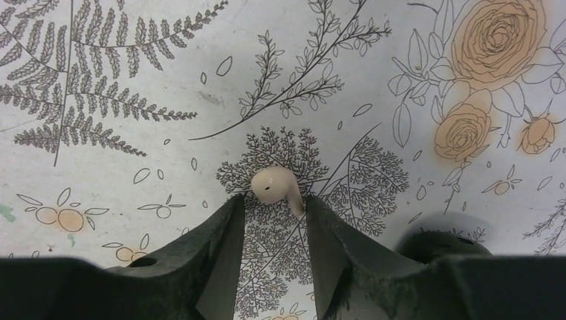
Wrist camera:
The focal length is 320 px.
The depth of the spot at (263, 188) is 14.7 centimeters.
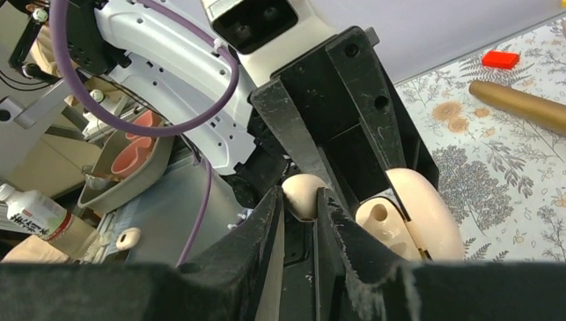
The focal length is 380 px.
The depth of the spot at (402, 107) is 21.3 centimeters.
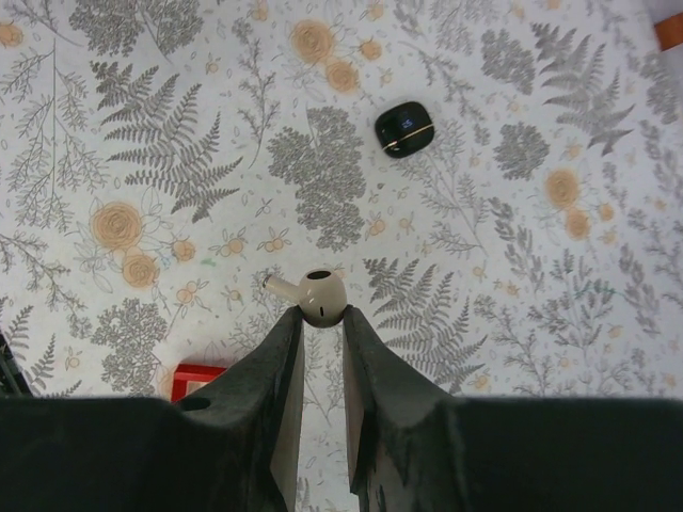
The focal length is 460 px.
The depth of the spot at (121, 460) is 3.0 centimeters.
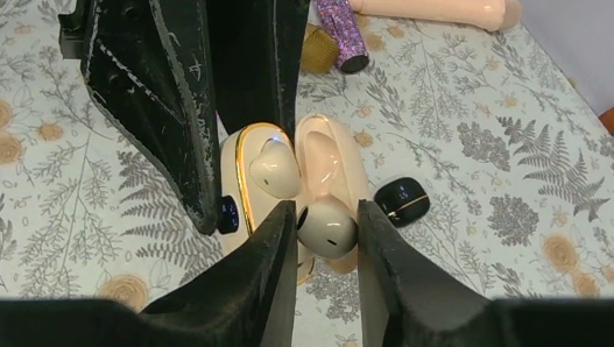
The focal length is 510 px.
The depth of the spot at (373, 257) is 9.8 centimeters.
